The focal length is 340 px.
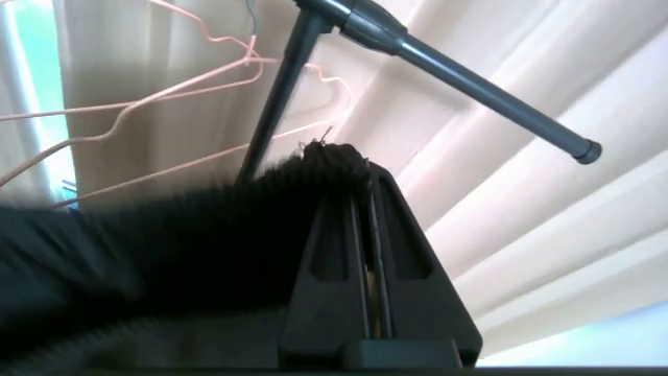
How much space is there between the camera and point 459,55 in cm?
47.6

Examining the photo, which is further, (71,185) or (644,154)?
(71,185)

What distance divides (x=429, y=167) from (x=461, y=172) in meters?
0.061

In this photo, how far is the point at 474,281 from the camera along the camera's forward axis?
90.5 centimetres

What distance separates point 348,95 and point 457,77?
31.4 cm

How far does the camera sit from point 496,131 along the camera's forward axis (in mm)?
556

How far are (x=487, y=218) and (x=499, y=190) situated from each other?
0.299ft

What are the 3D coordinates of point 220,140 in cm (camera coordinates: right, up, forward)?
(-22.4, 9.8, 67.4)

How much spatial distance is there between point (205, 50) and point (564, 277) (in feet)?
3.032

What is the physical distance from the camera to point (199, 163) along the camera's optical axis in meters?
0.712

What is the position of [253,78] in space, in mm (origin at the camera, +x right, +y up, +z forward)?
(-130, 181, 550)

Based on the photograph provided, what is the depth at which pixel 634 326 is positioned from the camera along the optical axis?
84.5 cm

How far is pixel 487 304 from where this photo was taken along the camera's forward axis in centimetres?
98.6

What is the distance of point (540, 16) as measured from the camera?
404 mm

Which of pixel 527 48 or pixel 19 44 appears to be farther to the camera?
pixel 19 44

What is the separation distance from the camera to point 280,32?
48.9 cm

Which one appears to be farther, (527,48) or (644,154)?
(644,154)

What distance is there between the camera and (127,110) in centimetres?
61.2

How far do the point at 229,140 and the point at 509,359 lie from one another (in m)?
1.131

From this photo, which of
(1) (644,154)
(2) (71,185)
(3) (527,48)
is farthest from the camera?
(2) (71,185)

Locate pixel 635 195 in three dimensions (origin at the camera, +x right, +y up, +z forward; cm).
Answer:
(54.3, -1.1, 59.8)

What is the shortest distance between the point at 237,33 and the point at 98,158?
0.435 m

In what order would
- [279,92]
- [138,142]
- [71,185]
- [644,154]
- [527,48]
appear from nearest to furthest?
[279,92] < [527,48] < [644,154] < [138,142] < [71,185]
